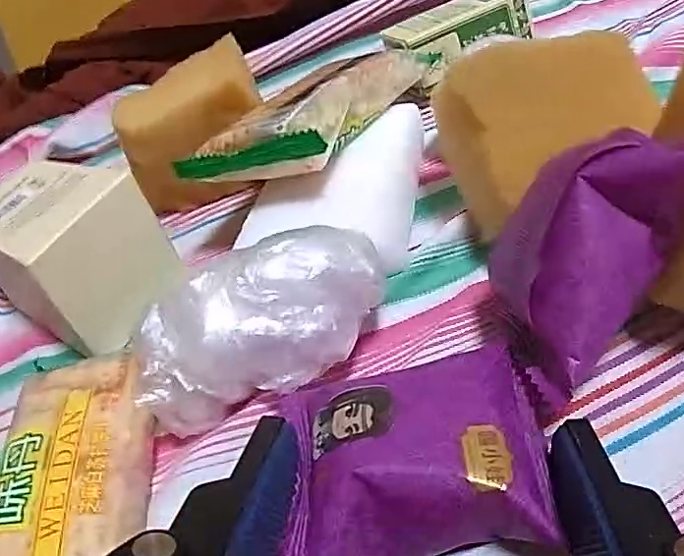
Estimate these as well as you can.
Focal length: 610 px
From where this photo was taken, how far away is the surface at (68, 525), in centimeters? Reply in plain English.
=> The camera is separated from the surface at (68, 525) by 13.2cm.
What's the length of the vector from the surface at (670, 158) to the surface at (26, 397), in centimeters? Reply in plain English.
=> Measured in 3D, the distance from the surface at (670, 158) to the surface at (26, 397) is 19.3cm.
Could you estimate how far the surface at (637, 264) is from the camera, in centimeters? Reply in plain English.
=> Measured from the camera, the surface at (637, 264) is 11.5cm away.
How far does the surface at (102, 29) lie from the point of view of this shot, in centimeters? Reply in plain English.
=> Relative to the camera, the surface at (102, 29) sits at a depth of 50.9cm.
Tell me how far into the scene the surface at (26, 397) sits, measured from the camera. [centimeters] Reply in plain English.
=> From the viewpoint of this photo, the surface at (26, 397) is 17.6cm away.
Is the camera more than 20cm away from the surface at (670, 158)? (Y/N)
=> N
